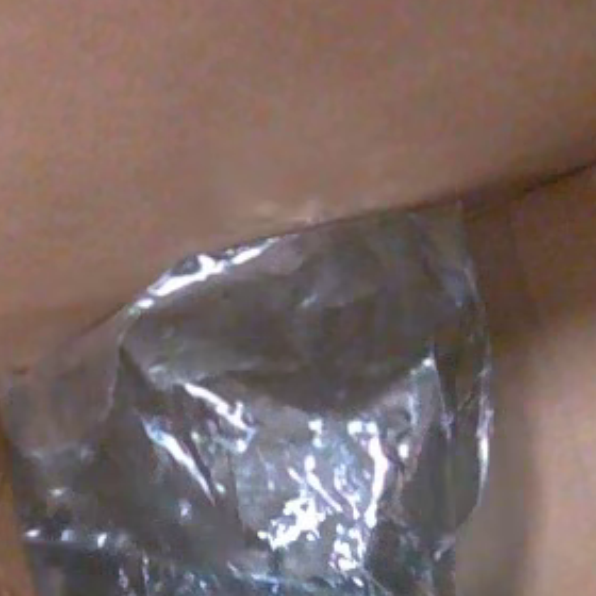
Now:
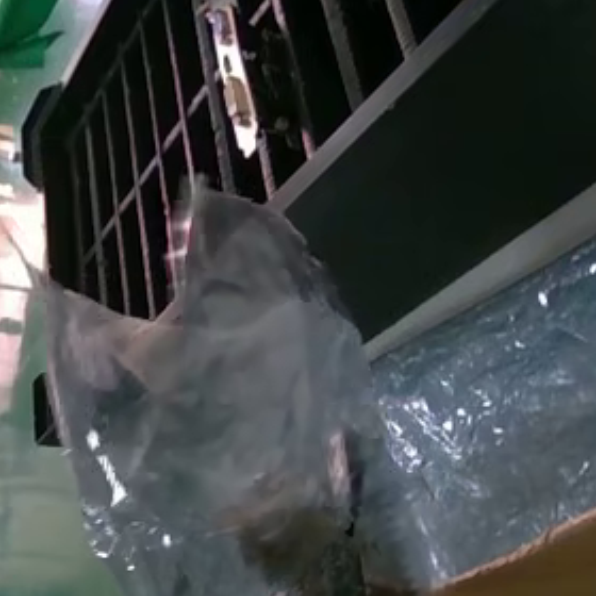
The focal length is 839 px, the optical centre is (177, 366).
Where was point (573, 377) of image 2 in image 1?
out of view
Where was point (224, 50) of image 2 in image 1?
out of view
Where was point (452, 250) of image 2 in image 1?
out of view
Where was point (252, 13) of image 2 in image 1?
out of view
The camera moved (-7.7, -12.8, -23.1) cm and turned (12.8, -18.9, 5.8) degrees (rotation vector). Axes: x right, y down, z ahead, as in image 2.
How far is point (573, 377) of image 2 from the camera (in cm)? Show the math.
Same point in image 1: out of view, so can't triangulate
Depth ≈ 43.0 cm
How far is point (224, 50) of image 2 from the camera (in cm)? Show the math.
Same point in image 1: out of view, so can't triangulate
Depth ≈ 50.9 cm
